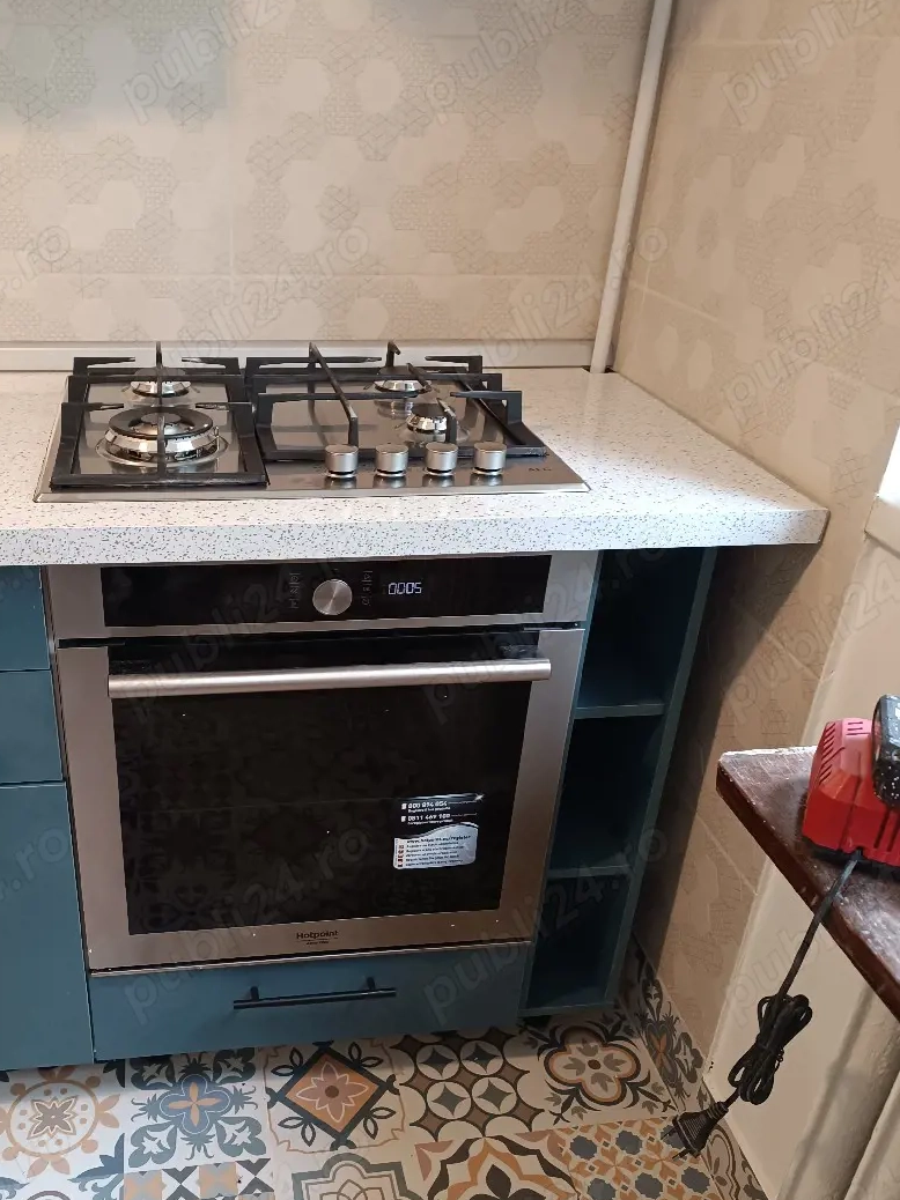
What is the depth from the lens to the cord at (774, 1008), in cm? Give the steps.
Edges: (860, 861), (666, 1143)
True size across the line of sight ≈ 26.6 cm
Size in pixels = √((860 - 666)² + (1143 - 861)²) = 342 px
Focal length ≈ 1070 px
Depth = focal length × true size / size in pixels = 1070 × 26.6 / 342 = 83.2 cm
